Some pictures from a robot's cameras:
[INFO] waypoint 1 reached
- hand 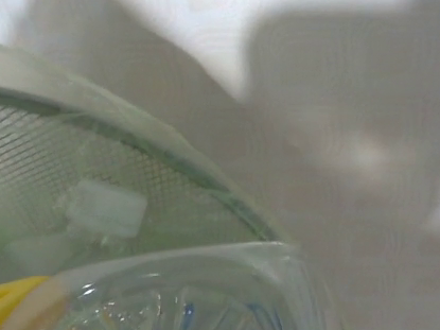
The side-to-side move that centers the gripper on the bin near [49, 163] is 9.6 centimetres to the left.
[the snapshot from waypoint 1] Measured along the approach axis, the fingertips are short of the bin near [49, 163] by 8.4 centimetres.
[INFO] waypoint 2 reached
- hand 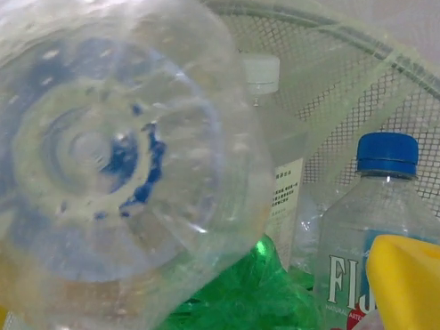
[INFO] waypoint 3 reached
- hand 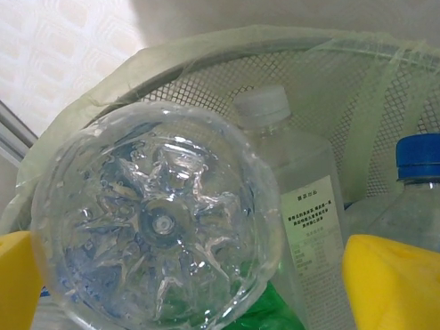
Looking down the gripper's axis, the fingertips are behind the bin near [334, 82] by 12.2 centimetres.
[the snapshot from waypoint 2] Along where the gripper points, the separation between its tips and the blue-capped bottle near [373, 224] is 7.6 centimetres.
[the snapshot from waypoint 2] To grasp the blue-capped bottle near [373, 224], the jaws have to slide right.
